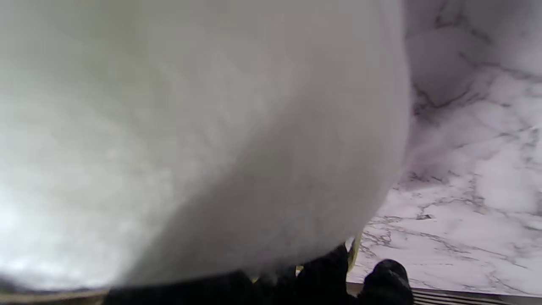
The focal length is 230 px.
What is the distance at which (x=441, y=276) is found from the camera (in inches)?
12.70

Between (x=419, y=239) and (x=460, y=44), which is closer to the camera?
(x=460, y=44)

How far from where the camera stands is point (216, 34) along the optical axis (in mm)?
61

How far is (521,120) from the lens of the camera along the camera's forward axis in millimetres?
107

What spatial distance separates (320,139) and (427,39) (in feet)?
0.203

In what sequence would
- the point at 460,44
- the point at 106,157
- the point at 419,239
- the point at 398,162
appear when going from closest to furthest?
1. the point at 106,157
2. the point at 460,44
3. the point at 398,162
4. the point at 419,239

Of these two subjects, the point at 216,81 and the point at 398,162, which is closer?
the point at 216,81

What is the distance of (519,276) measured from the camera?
0.260 m

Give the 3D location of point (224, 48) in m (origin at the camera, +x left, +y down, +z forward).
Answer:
(0.011, -0.031, 0.063)

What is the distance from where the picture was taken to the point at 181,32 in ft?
0.193

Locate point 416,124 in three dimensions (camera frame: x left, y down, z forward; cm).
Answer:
(-8.0, -2.0, 12.3)

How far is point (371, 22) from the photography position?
0.224 ft

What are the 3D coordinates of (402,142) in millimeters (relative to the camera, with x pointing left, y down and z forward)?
(-79, -12, 133)

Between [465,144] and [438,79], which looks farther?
[465,144]

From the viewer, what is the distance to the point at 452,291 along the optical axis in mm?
393

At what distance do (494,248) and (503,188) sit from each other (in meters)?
0.117

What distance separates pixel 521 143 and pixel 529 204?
0.234 feet

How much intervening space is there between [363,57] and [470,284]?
0.416 m

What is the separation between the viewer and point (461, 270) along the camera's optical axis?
0.285 metres

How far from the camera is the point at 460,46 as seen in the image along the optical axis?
8.9 cm

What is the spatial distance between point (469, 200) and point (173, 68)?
0.685 feet

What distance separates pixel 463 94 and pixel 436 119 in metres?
0.017

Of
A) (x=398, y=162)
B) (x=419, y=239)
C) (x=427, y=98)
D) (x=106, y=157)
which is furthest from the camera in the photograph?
(x=419, y=239)
